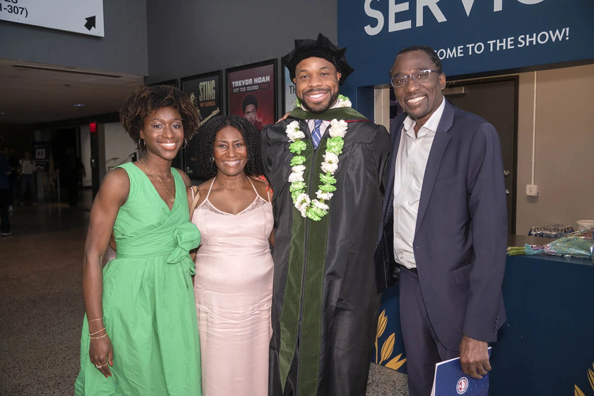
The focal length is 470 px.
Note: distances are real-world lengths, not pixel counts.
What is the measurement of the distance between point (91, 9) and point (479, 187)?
4.79 m

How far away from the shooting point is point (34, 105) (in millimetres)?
11086

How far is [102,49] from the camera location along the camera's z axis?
5.32 meters

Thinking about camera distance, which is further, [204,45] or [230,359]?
[204,45]

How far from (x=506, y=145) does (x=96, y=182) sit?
11.1m

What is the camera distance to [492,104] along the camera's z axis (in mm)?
5715

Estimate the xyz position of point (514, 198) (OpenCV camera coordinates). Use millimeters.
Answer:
(2610, 6, 5652)

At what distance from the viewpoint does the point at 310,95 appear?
210cm

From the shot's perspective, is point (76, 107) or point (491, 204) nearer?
point (491, 204)

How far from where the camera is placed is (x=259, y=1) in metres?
4.18

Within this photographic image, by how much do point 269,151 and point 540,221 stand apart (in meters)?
4.41

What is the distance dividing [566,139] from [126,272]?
4982 millimetres

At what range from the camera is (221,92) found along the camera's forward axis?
472 centimetres

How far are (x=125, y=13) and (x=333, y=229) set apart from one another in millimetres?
4571

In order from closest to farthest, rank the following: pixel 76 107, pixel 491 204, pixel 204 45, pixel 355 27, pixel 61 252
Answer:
pixel 491 204, pixel 355 27, pixel 204 45, pixel 61 252, pixel 76 107

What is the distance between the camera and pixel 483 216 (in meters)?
1.75

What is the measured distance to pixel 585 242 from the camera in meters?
2.62

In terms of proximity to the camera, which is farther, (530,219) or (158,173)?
(530,219)

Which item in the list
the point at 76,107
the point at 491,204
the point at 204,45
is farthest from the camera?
the point at 76,107

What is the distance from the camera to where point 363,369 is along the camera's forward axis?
2082 millimetres

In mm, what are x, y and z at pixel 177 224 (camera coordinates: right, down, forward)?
(-540, 120, 2127)

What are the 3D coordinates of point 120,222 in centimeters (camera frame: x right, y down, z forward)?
(-75, 10, 201)

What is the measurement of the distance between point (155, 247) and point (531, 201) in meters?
4.86
